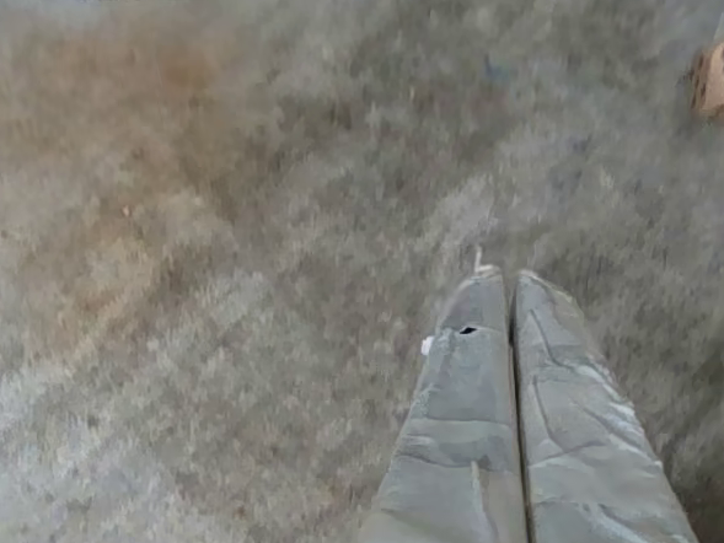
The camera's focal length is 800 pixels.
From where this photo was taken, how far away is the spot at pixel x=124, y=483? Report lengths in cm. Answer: 62.0
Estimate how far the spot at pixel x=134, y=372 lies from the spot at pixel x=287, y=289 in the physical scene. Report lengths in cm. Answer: 13.5
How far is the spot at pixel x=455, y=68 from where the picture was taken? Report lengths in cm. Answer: 66.0
